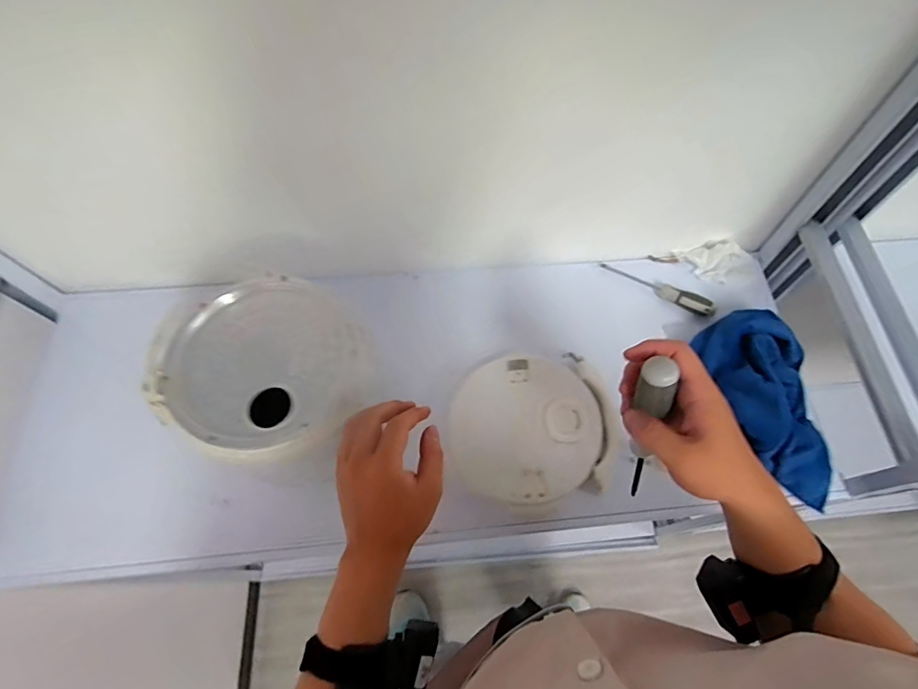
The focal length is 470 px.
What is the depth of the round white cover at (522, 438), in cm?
62.8
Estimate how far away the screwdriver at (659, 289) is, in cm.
74.6
